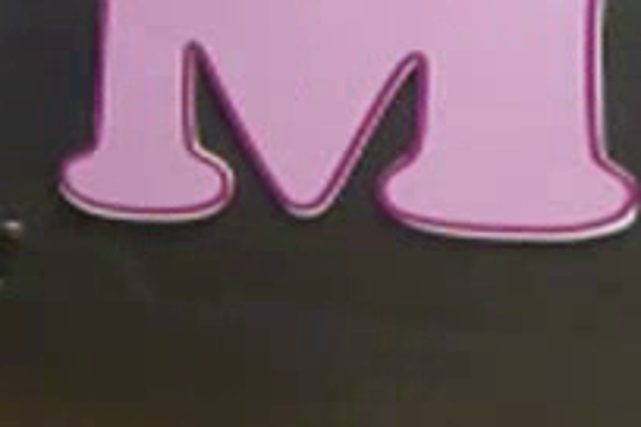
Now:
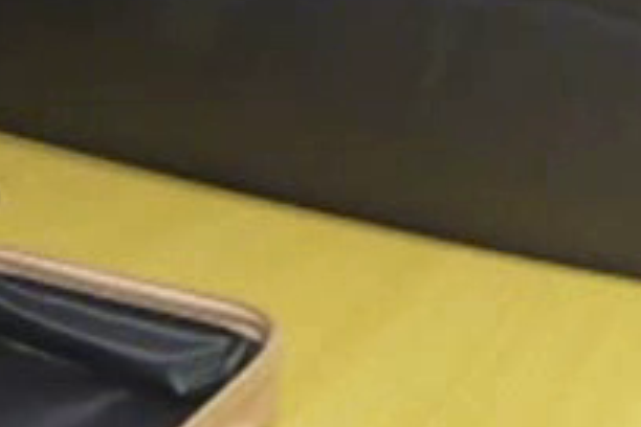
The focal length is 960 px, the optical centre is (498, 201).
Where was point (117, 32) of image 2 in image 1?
out of view
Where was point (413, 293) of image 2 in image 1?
out of view
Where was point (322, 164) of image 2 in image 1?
out of view
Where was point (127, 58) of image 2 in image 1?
out of view
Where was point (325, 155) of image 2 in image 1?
out of view
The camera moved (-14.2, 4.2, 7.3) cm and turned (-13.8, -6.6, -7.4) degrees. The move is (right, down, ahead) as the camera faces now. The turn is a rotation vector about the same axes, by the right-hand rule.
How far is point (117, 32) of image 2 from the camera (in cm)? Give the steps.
In image 1: out of view, so can't triangulate
Depth by eye ≈ 64.8 cm
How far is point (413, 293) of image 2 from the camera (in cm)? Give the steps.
In image 1: out of view, so can't triangulate
Depth by eye ≈ 62.2 cm
